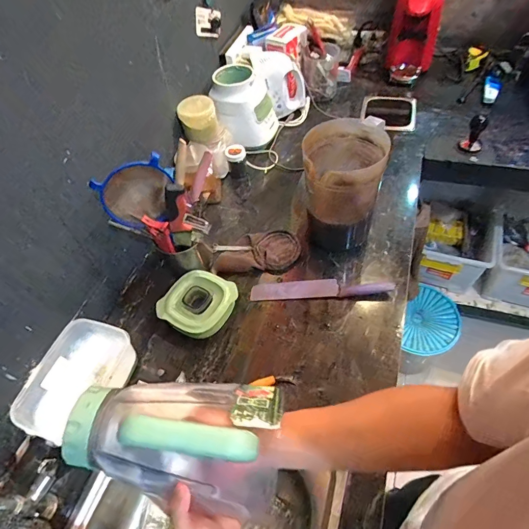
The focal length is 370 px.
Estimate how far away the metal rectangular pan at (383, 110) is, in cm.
116.1
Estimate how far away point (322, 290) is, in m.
0.771
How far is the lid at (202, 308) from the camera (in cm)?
76.0
